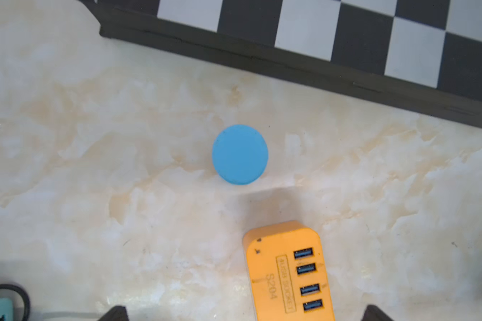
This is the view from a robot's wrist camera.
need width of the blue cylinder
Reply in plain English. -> Probably around 29 millimetres.
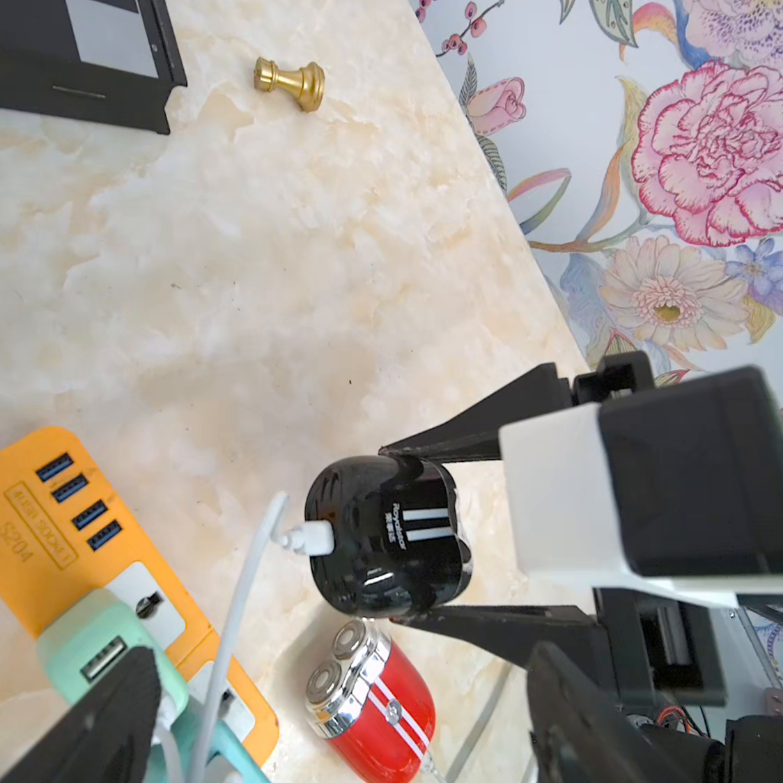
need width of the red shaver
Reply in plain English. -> Probably around 64 millimetres.
